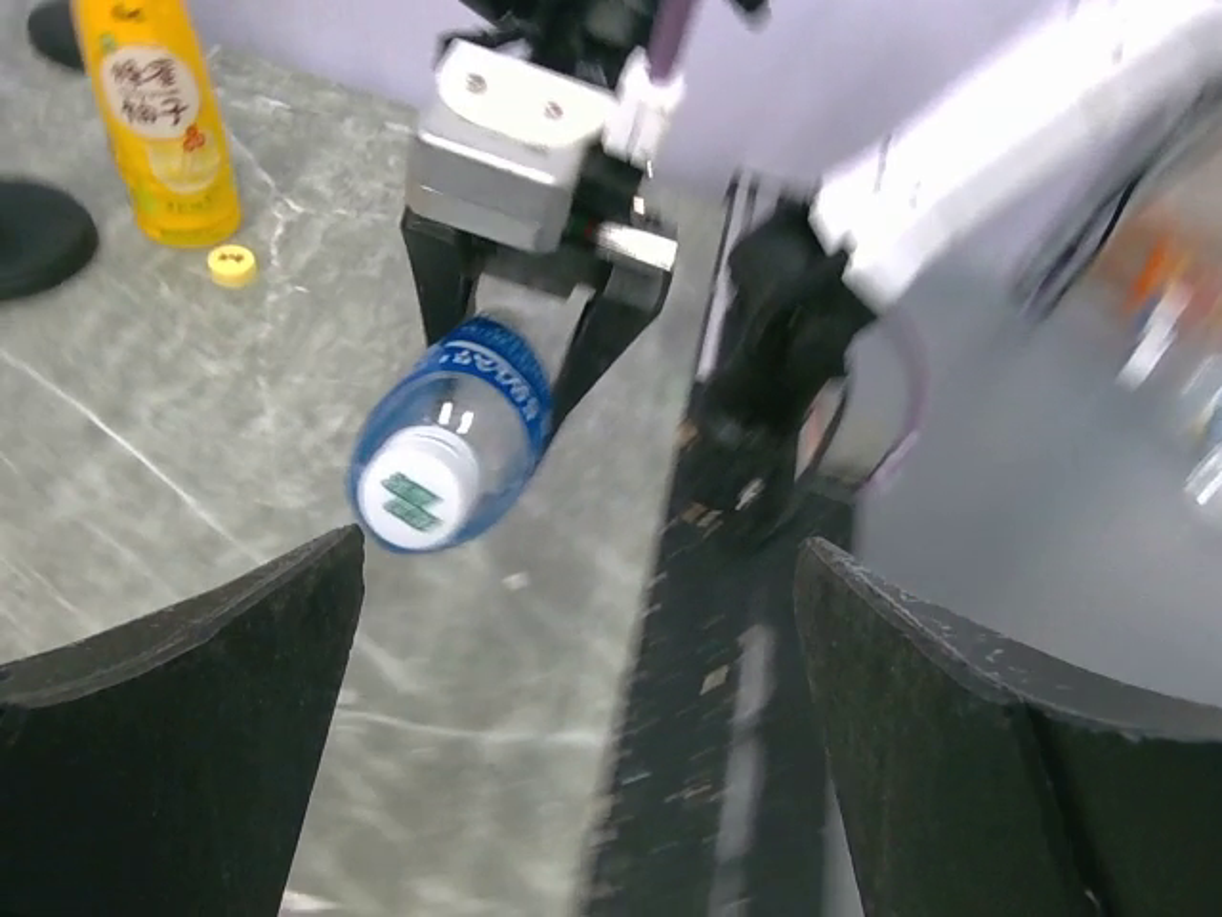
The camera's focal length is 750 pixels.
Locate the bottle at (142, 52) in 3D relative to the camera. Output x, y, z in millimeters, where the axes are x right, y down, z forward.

(-260, -229, 413)

